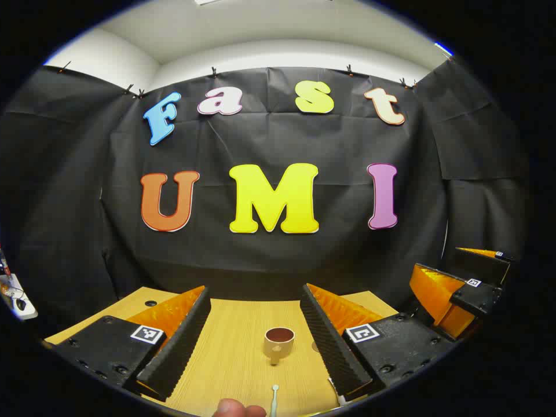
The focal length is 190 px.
**depth of the spot at pixel (287, 302)
Roughly is fine. Don't use digits.**
Six hundred forty-four millimetres.

**Tell me the distance from the viewpoint to the spot at pixel (398, 265). Roughly is fine. Don't use digits.**
Six hundred sixty-four millimetres.

**How far does the camera sit from the spot at pixel (401, 280)? Roughly is fine. Don't use digits.**
Six hundred fifty-one millimetres.

**Please estimate how far the spot at pixel (287, 302) lies from the spot at pixel (398, 265). Roughly is fine. Don't use digits.**
Five hundred twenty-one millimetres.

**Which object, the spot at pixel (155, 278) or the spot at pixel (120, 306), has more distance to the camera?**
The spot at pixel (155, 278).

**What is the depth value of the spot at pixel (208, 253)? Roughly is fine. Don't use digits.**
Six hundred thirty-seven millimetres.

